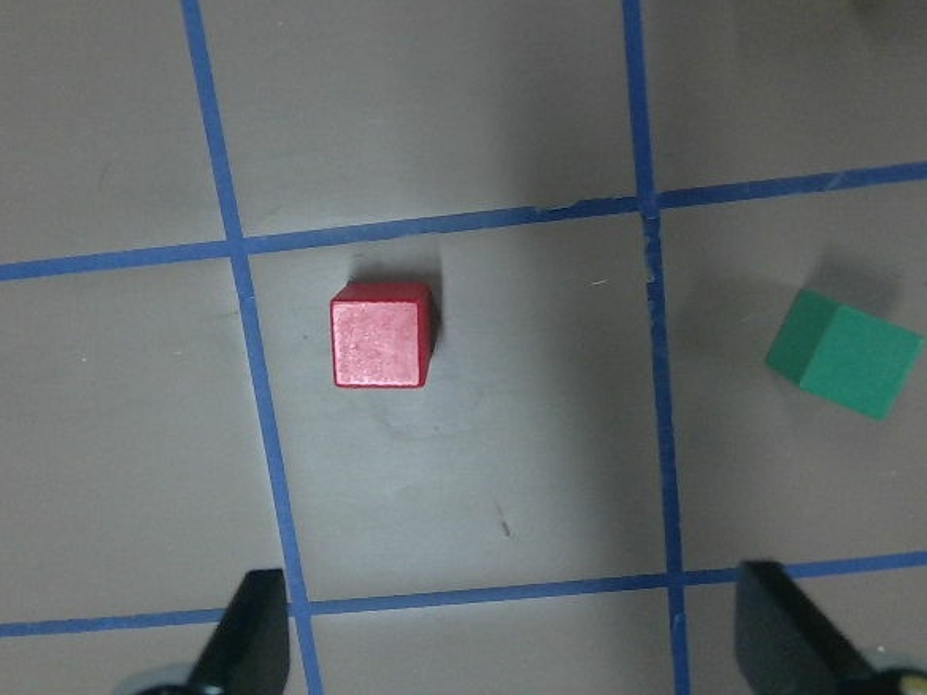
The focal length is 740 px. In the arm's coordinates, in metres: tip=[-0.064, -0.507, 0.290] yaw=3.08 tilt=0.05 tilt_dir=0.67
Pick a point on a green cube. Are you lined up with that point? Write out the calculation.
Green cube: at (845, 354)
Spot straight below the gripper: (489, 345)
Gap right in the image ≈ 0.183 m
Gap up in the image ≈ 0.003 m
Image right, in the arm's axes = (cos(yaw), sin(yaw)) = (cos(3.08), sin(3.08)) = (-0.998, 0.062)
Image up, in the arm's axes = (-sin(yaw), cos(yaw)) = (-0.062, -0.998)
Move = gap right × image right + gap up × image up = 0.183 × (-0.998, 0.062) + 0.003 × (-0.062, -0.998) = (-0.183, 0.008) m
New position = tip + move = (-0.064, -0.507) + (-0.183, 0.008) = (-0.247, -0.499) m
Length of the move = √((-0.183)² + 0.008²) = 0.183 m
Lined up (within 0.02 m)? 0.183 ≥ 0.02, so no
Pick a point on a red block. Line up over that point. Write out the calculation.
Red block: at (383, 322)
Spot straight below the gripper: (489, 345)
Gap right in the image ≈ -0.056 m
Gap up in the image ≈ 0.024 m
Image right, in the arm's axes = (cos(yaw), sin(yaw)) = (cos(3.08), sin(3.08)) = (-0.998, 0.062)
Image up, in the arm's axes = (-sin(yaw), cos(yaw)) = (-0.062, -0.998)
Move = gap right × image right + gap up × image up = -0.056 × (-0.998, 0.062) + 0.024 × (-0.062, -0.998) = (0.054, -0.027) m
New position = tip + move = (-0.064, -0.507) + (0.054, -0.027) = (-0.010, -0.534) m
Length of the move = √(0.054² + (-0.027)²) = 0.060 m
Lined up to begin with (within 0.02 m)? 0.060 ≥ 0.02, so no
